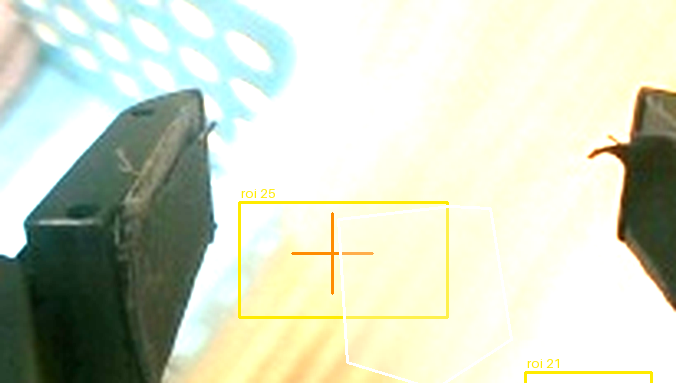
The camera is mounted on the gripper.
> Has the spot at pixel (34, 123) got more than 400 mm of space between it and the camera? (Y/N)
N.
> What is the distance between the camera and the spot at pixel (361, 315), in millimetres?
Close to 198 mm.
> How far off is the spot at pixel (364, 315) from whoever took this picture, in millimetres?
Roughly 198 mm.
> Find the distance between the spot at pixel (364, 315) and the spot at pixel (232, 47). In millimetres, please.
Approximately 84 mm.
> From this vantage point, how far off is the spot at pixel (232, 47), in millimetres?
Approximately 152 mm.
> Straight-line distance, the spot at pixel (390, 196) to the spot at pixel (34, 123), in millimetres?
Somewhere around 111 mm.
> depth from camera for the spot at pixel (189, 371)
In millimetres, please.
191 mm or so.
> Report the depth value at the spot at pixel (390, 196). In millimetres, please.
Maybe 214 mm.
